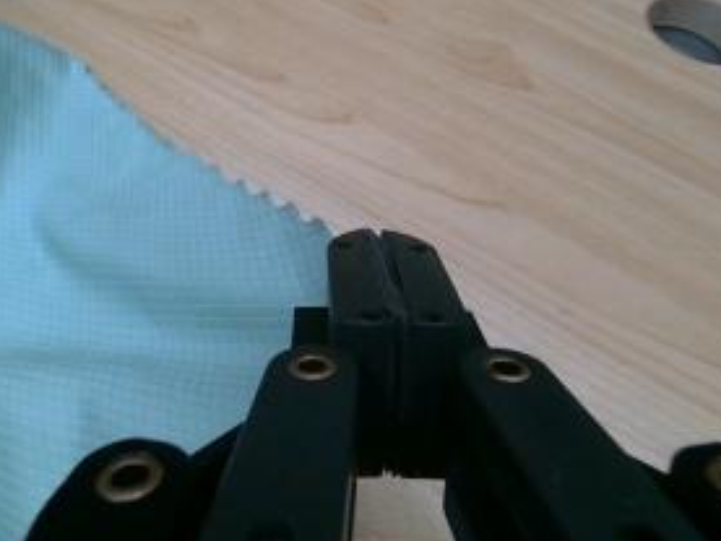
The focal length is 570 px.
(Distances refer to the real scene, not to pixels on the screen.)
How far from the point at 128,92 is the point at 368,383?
17.9 centimetres

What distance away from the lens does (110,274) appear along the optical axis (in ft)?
0.559

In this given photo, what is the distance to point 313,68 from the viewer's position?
0.744ft

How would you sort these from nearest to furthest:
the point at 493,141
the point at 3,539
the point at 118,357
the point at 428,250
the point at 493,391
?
the point at 493,391 → the point at 428,250 → the point at 3,539 → the point at 118,357 → the point at 493,141

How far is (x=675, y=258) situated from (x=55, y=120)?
224 mm

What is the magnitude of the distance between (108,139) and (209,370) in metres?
0.096

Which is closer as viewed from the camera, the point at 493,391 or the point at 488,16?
the point at 493,391

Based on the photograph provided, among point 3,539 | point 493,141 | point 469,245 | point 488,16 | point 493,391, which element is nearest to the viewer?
point 493,391

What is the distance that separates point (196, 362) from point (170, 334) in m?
0.012

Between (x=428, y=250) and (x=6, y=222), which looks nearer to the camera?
(x=428, y=250)

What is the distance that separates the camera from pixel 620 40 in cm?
25.4

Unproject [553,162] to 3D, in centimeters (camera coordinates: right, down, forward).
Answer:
(7.1, -4.0, 21.4)

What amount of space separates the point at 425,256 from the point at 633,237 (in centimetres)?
12.6

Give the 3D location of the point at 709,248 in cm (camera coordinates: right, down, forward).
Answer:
(12.0, -0.8, 20.1)

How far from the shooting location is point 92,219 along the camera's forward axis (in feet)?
0.589

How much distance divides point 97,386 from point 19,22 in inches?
6.61

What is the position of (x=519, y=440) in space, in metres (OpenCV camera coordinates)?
(0.017, 0.018, 0.062)

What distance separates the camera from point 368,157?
20.6cm

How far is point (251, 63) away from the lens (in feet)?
0.738

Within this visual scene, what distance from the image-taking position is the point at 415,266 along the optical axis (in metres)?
0.099

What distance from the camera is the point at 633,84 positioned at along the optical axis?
0.241 m

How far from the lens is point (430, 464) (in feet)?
0.273

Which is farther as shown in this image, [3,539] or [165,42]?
[165,42]
